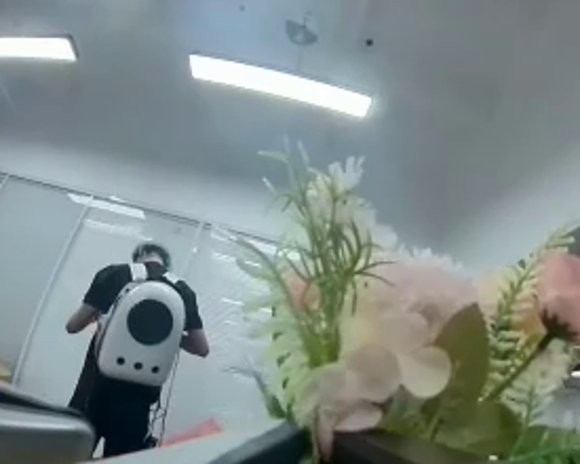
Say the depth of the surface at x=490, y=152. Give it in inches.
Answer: About 95.0 in from the camera.
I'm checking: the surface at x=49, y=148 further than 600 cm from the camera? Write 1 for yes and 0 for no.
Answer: 0
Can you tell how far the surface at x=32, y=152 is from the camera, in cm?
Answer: Its depth is about 298.7 cm.
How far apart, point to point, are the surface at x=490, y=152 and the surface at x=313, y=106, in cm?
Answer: That's roughly 165.4 cm.
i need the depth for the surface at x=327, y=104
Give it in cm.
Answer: I'd estimate 200.2 cm.
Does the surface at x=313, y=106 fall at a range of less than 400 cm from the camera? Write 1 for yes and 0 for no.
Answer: 1
